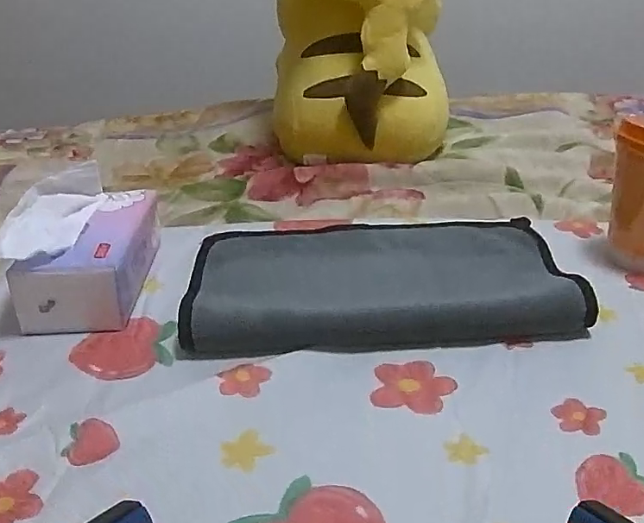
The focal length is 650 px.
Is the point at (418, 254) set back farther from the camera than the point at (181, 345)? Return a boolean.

True

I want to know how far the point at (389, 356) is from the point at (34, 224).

0.295 m

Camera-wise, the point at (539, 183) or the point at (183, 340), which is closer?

The point at (183, 340)

